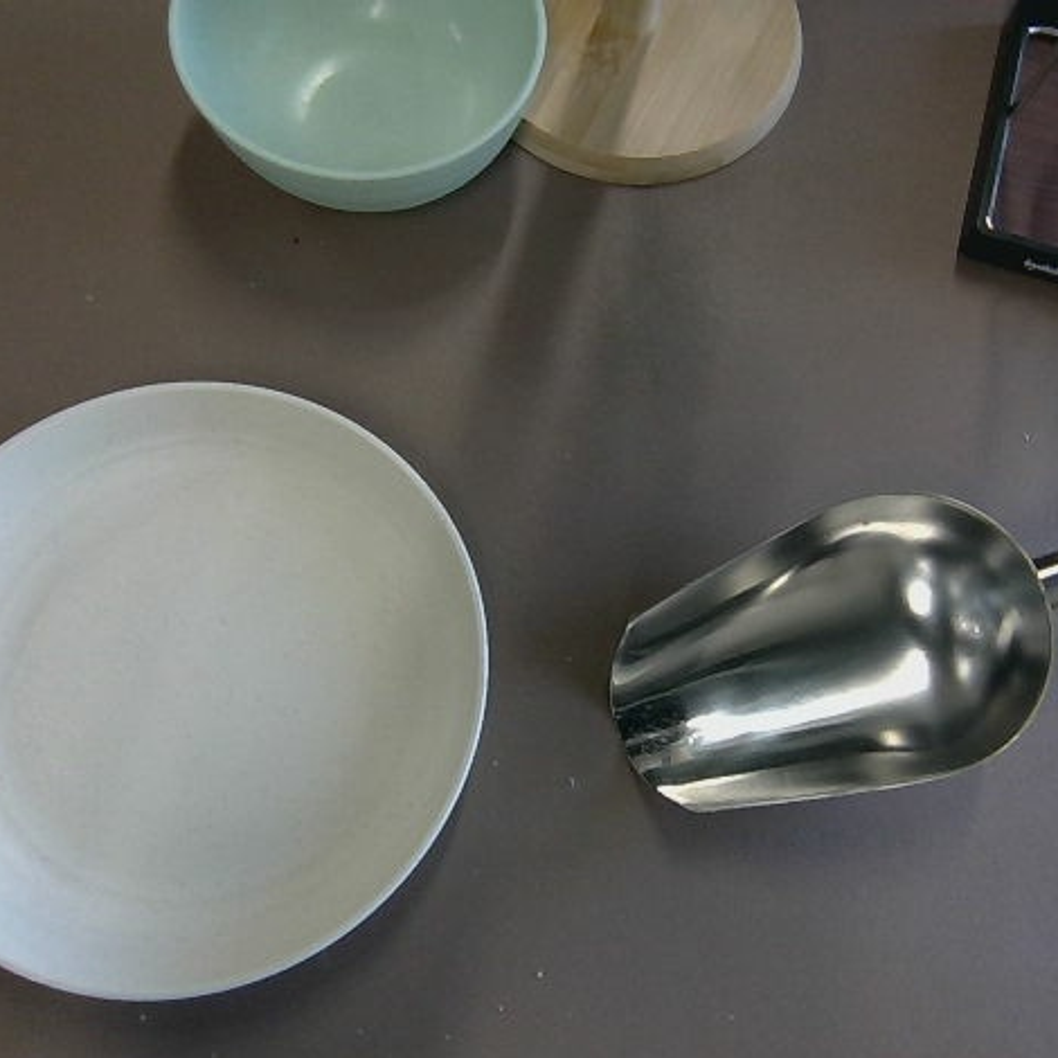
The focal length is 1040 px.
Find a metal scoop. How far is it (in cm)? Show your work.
Location: (867, 653)
Opposite edges: (932, 496), (984, 757)
Size in pixels = √((984 - 932)² + (757 - 496)²) = 266 px
Real size ≈ 9.0 cm
Depth = focal length × real size / size in pixels = 1040 × 9.0 / 266 = 35.2 cm
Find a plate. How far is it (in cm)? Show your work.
Location: (181, 653)
Opposite edges: (178, 383), (178, 996)
Size in pixels = 996 - 383 = 613 px
Real size ≈ 20.3 cm
Depth = focal length × real size / size in pixels = 1040 × 20.3 / 613 = 34.4 cm
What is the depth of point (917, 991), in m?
0.355
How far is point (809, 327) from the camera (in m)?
0.423
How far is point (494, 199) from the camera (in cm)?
42.7
